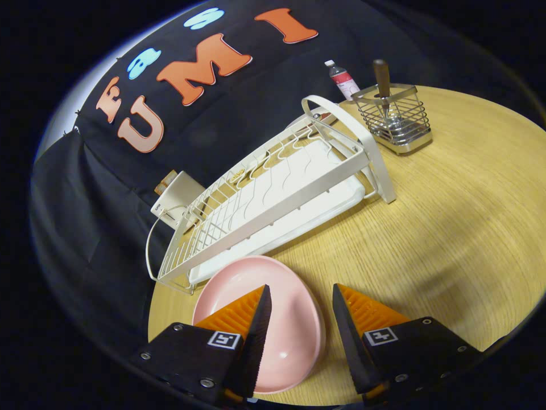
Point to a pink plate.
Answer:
(275, 310)

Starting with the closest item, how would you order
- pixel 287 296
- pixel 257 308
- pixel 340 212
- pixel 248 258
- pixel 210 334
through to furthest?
pixel 210 334 < pixel 257 308 < pixel 287 296 < pixel 340 212 < pixel 248 258

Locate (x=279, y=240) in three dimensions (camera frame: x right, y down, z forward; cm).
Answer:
(0.8, 4.9, 22.7)

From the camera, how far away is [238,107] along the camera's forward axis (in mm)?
648

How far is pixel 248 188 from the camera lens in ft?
1.48

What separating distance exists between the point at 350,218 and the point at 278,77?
68.7 cm

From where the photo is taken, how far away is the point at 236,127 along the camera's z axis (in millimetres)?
708

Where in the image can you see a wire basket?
(394,117)

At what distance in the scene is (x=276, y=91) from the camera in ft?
1.97

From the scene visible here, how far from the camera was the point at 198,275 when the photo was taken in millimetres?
316

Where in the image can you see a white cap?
(330, 63)

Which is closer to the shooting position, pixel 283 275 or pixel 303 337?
pixel 303 337

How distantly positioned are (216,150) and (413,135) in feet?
2.49

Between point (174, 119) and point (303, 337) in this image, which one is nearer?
point (303, 337)

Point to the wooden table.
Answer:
(457,228)

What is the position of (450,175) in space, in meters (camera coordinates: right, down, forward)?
(0.207, -0.045, 0.143)

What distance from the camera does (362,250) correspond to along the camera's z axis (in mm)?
168

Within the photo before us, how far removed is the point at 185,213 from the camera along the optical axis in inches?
16.76

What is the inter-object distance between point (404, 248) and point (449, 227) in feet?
0.18

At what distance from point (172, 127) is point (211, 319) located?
885 millimetres

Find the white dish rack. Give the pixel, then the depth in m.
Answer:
[281,188], 0.356 m

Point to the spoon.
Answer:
[383, 85]

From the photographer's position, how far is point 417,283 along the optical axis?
4.19 inches
